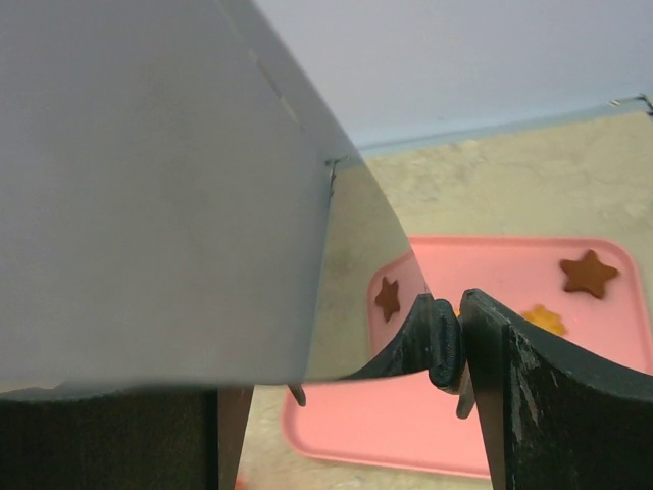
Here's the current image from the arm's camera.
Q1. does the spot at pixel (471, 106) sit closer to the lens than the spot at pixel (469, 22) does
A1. no

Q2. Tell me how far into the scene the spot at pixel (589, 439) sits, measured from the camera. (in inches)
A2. 2.4

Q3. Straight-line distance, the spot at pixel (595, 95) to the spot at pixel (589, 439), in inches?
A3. 22.5

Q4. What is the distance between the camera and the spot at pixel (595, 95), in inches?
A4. 20.0

